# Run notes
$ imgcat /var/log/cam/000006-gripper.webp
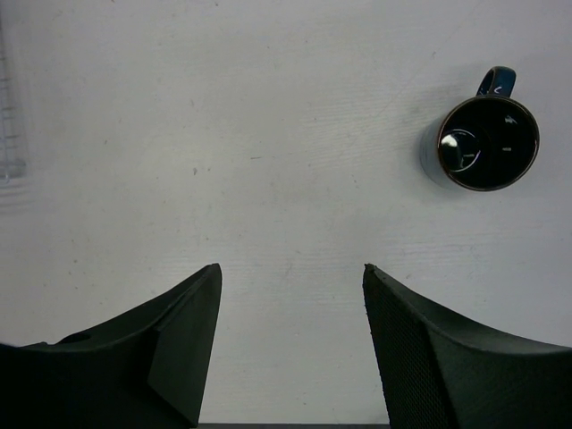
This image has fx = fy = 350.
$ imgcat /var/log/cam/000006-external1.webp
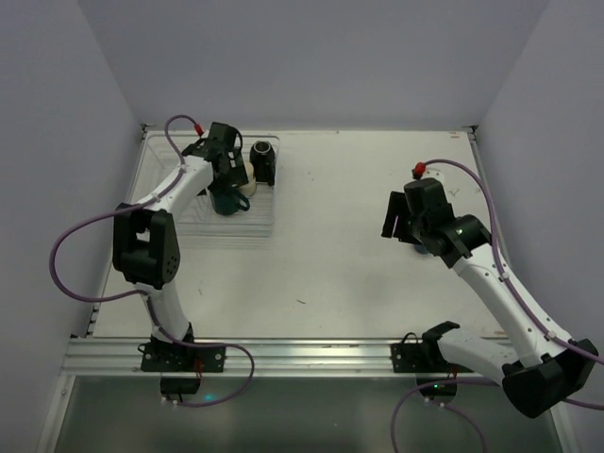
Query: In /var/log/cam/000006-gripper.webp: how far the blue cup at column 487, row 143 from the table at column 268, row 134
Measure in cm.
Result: Roughly 18.6cm.
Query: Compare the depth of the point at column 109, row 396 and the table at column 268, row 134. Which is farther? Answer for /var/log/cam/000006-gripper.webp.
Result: The table at column 268, row 134 is deeper.
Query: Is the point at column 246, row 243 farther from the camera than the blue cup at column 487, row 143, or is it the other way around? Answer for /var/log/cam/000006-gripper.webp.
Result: That's the point at column 246, row 243.
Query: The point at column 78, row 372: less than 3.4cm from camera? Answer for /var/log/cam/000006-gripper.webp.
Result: nope
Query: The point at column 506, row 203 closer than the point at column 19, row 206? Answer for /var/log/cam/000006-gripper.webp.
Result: yep
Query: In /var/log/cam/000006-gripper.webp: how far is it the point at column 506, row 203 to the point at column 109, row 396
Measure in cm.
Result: About 32.7cm, straight-line.
